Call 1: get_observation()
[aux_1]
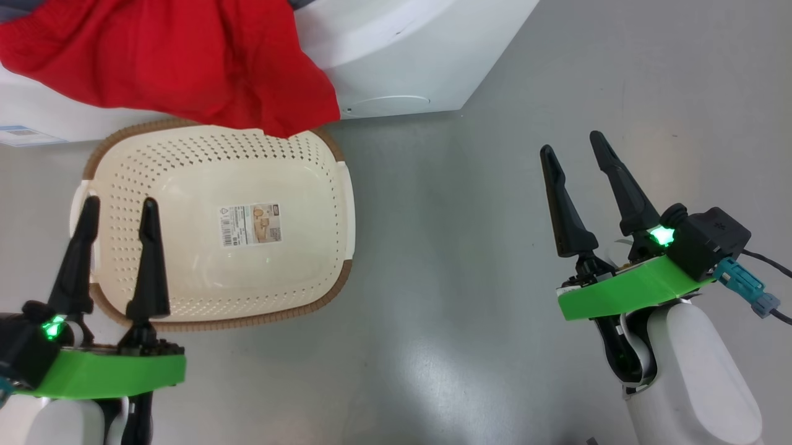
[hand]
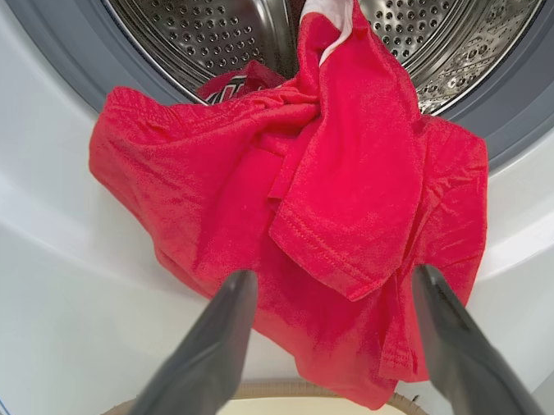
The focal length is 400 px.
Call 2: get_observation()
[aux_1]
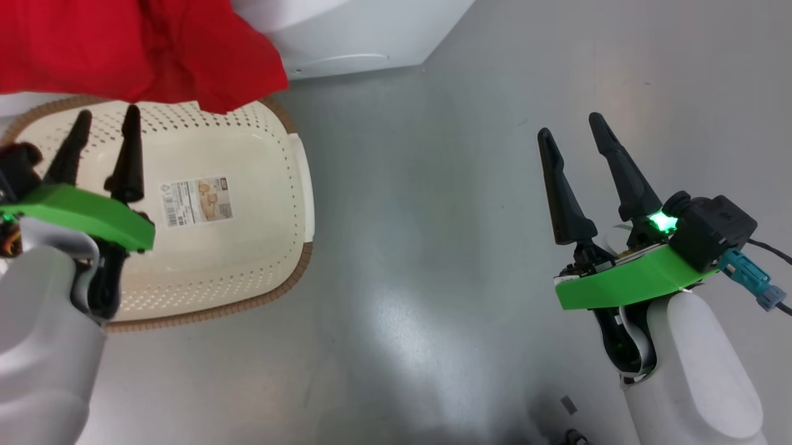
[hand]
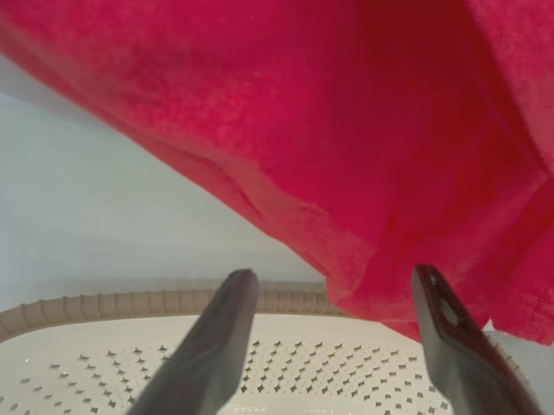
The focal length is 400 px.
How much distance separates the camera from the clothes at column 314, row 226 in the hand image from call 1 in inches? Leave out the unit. 7.0
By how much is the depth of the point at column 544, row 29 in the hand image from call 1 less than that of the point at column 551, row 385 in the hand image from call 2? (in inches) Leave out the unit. 3.6
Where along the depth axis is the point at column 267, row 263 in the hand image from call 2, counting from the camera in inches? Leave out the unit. 7.7
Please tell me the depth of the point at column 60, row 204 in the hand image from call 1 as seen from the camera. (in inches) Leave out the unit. 9.7
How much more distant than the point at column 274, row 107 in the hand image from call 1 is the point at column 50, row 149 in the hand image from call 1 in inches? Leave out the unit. 1.4
